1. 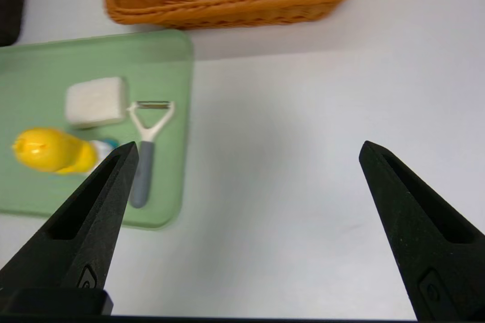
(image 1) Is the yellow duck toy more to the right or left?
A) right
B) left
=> B) left
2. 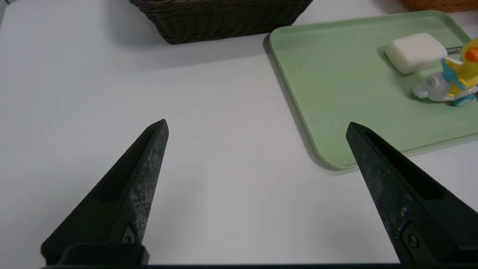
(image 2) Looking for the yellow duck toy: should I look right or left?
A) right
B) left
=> A) right
